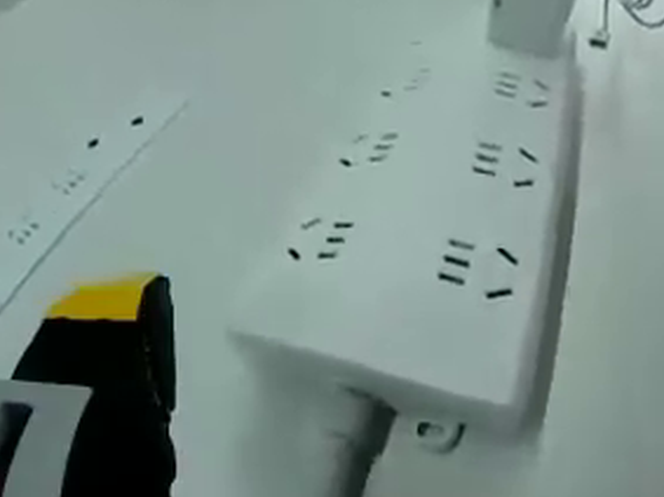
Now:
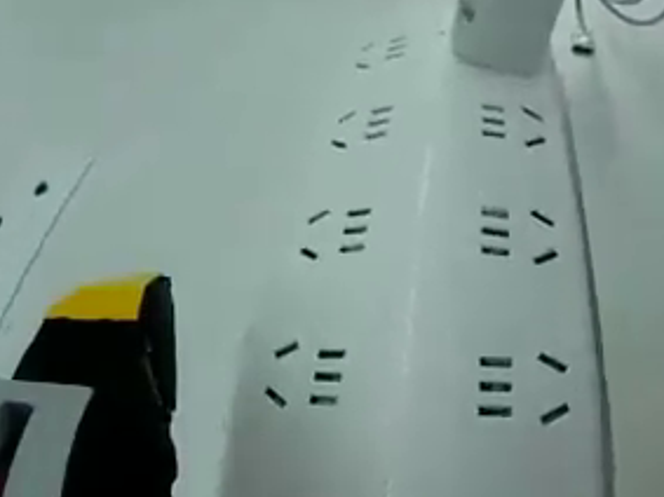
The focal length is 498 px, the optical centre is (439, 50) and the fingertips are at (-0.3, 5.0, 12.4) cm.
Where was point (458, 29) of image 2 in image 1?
[492, 17]
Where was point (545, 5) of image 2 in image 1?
out of view
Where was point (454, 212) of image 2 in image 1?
[458, 142]
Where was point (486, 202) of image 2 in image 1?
[484, 138]
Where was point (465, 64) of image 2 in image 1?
[495, 45]
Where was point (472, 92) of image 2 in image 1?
[495, 64]
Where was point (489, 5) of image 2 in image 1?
out of view
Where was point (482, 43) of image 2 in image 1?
[505, 26]
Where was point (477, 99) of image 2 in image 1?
[497, 68]
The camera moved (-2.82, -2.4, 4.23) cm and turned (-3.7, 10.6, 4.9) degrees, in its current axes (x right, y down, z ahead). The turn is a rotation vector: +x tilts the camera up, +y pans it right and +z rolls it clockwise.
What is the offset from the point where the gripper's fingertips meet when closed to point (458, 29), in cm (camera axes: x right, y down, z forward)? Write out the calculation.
Same point in image 1: (492, 17)
Lens distortion: small
Corrected for the turn = (492, 17) rotated by (3.7, -10.6, -4.9) degrees = (395, -16)
Disparity in x = 395 - 458 = -63 px
Pixels from centre = 395 - 439 = -44 px
Depth = (focal length * move right - pixels from centre * move ahead) / disparity = (498 * (-2.82) - (-44) * 4.23) / (-63) = (-1404.36 - (-186.12)) / (-63) = -1218.24 / (-63) = 19.3 cm
Right of the camera = (x - centre x) * depth / focal length = (458 - 439) * 19.3 / 498 = 0.7 cm
Down from the camera = (y - centre y) * depth / focal length = (29 - 50) * 19.3 / 498 = -0.8 cm
From the fingertips = (right, down, depth) - fingertips = (0.7, -0.8, 19.3) - (-0.3, 5.0, 12.4) = (1.0, -5.8, 6.9) cm
Would the fingertips close on that exact spot? no
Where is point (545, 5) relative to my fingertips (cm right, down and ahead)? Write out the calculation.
Same point in image 1: out of view, so can't triangulate
Depth by eye: about 17.7 cm
Right of the camera = (x - centre x) * depth / focal length = (545 - 439) * 17.7 / 498 = 3.8 cm
Down from the camera = (y - centre y) * depth / focal length = (5 - 50) * 17.7 / 498 = -1.6 cm
From the fingertips = (right, down, depth) - fingertips = (3.8, -1.6, 17.7) - (-0.3, 5.0, 12.4) = (4.1, -6.6, 5.3) cm
Would the fingertips close on that exact spot? no
